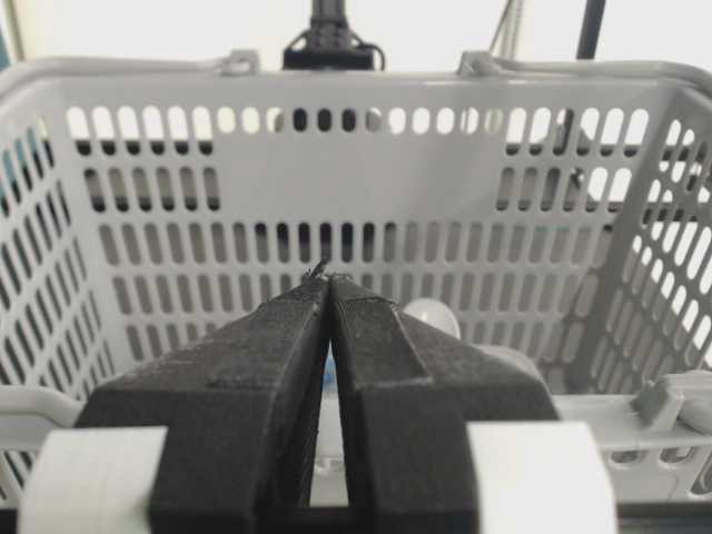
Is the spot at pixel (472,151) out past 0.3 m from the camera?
Yes.
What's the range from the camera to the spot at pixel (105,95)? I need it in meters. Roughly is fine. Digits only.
0.39
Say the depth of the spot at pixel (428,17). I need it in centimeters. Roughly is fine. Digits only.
101
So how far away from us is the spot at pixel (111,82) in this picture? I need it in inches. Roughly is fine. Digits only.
15
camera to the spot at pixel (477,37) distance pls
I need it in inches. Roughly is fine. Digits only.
40
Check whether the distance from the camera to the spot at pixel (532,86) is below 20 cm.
No.
